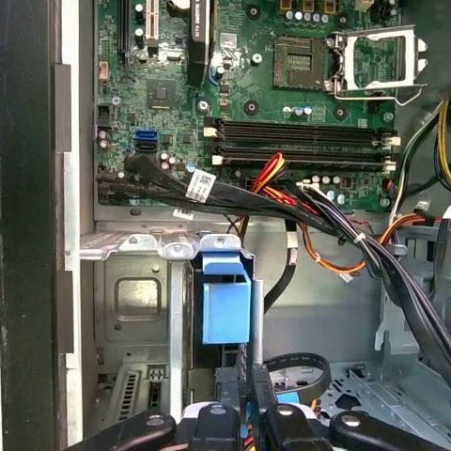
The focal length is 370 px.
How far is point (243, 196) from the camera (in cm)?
22.7
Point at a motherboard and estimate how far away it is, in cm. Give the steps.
Location: (212, 86)
Endpoints: (96, 100), (394, 105)
Apparent span = √((394 - 96)² + (105 - 100)²) = 298 px
True span ≈ 24.1 cm
Distance from the camera = focal length × true span / apparent span = 370 × 24.1 / 298 = 29.9 cm
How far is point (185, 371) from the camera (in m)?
0.166
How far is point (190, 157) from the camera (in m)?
0.292
